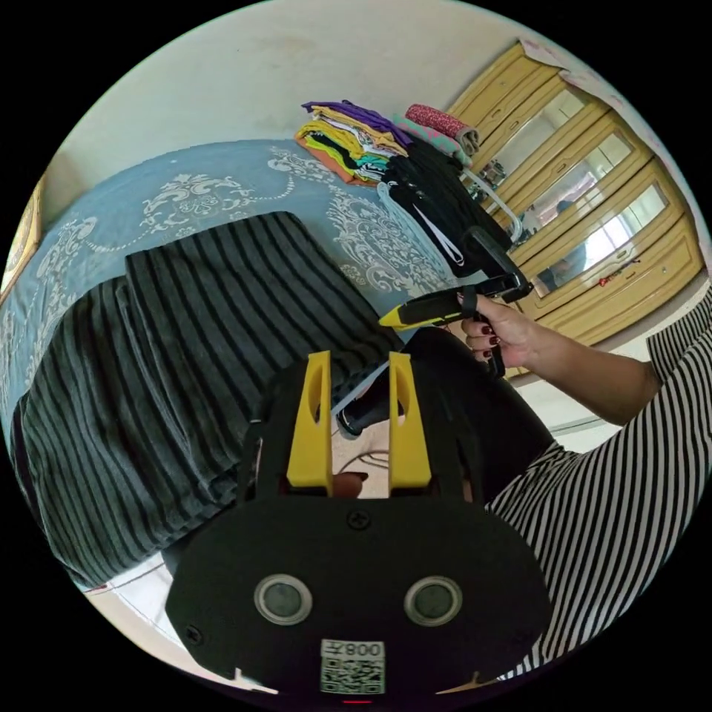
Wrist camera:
Find how much deeper point (395, 217) is than point (202, 411) in this image.
A. 1162 millimetres B. 387 millimetres C. 223 millimetres D. 671 millimetres
B. 387 millimetres
What is the direct line distance between point (318, 478) and point (367, 268)?
A. 429 millimetres B. 769 millimetres
A. 429 millimetres
Say which is nearer to the lens: point (424, 424) or point (380, 303).
A. point (424, 424) B. point (380, 303)
A. point (424, 424)
If I'm looking through this camera, how far away is point (318, 478)?
A. 40 millimetres B. 63 millimetres
B. 63 millimetres
For this image, determine the depth of point (351, 248).
A. 425 millimetres B. 891 millimetres
A. 425 millimetres
Where along the depth axis is point (367, 268), counting from the camera?
A. 418 millimetres B. 884 millimetres C. 197 millimetres D. 93 millimetres
A. 418 millimetres
how far is point (395, 217) from point (424, 424) in real life
A. 1434 millimetres B. 2995 millimetres C. 687 millimetres
C. 687 millimetres
